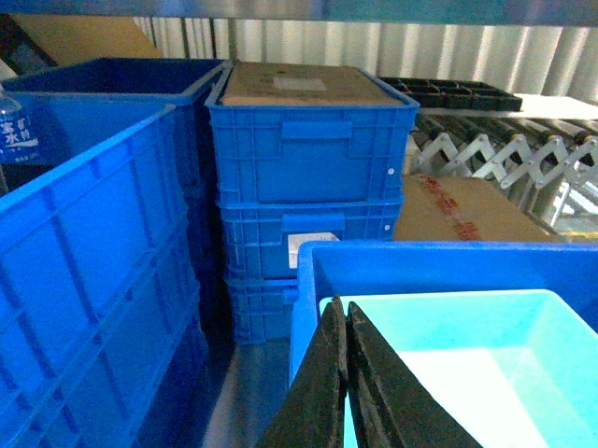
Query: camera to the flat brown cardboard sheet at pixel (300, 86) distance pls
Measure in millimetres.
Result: Roughly 686mm from the viewpoint.
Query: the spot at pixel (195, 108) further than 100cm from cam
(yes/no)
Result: no
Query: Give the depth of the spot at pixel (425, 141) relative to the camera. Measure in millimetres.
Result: Close to 1096mm.
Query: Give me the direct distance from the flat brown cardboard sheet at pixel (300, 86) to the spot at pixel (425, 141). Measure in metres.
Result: It's about 0.541m.
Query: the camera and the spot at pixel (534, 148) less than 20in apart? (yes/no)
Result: no
